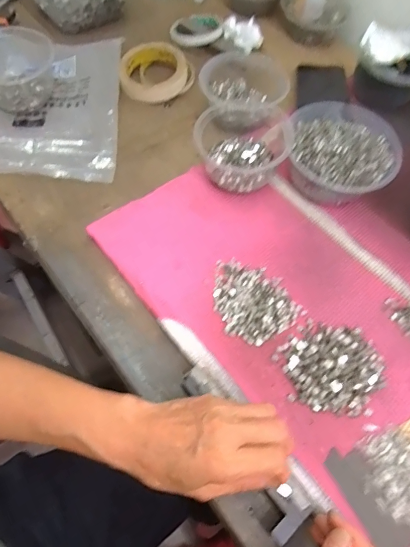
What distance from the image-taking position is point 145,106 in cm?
55.5

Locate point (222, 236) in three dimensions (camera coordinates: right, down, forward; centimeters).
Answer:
(2.0, -4.2, 45.0)

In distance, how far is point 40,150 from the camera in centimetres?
50.6

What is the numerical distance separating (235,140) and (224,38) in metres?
0.238

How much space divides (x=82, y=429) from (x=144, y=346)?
0.371ft

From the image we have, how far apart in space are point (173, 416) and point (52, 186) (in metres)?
0.318

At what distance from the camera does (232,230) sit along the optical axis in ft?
1.489

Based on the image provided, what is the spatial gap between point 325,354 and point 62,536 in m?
0.386

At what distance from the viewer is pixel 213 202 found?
47.3 cm

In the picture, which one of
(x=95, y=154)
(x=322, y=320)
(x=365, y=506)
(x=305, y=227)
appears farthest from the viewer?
(x=95, y=154)

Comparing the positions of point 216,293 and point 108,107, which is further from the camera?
point 108,107

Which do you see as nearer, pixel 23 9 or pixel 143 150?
pixel 143 150

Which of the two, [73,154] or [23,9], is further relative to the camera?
[23,9]

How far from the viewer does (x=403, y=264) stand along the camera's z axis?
46.4cm

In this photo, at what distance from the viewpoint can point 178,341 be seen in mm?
396

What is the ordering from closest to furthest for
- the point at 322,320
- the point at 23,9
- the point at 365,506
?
1. the point at 365,506
2. the point at 322,320
3. the point at 23,9

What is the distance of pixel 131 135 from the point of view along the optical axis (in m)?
0.528

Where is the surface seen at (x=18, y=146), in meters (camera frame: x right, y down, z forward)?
(-0.240, -0.164, 0.505)

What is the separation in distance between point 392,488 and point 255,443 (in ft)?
0.481

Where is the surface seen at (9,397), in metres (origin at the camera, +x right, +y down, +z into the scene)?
(-0.152, 0.096, 0.304)

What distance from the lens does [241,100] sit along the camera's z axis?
51.4 centimetres

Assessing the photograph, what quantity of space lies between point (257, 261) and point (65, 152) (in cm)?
28.8

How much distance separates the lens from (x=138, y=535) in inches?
20.01
